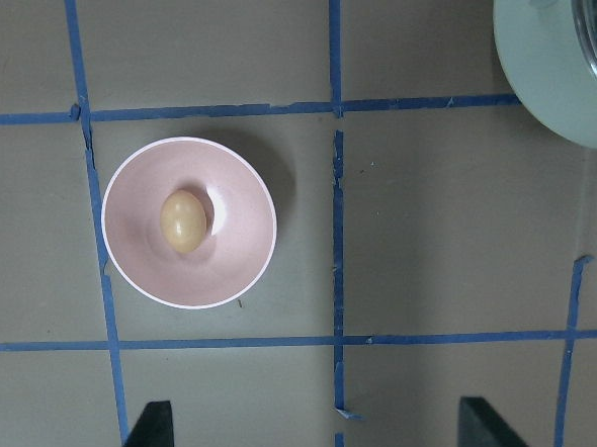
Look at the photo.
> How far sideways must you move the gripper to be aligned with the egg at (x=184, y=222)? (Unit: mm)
left 97 millimeters
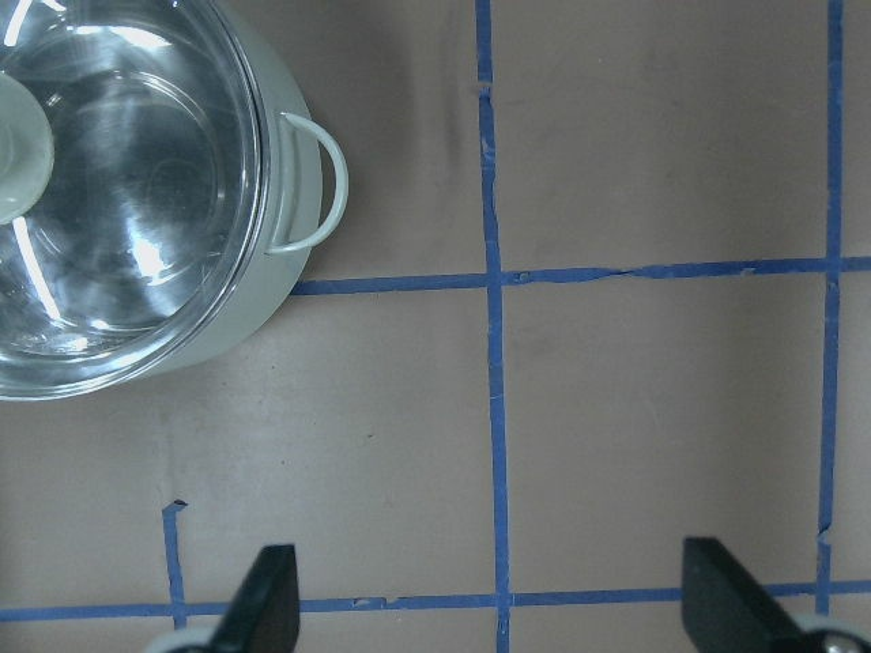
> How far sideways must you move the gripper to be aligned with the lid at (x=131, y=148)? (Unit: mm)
left 206 millimeters
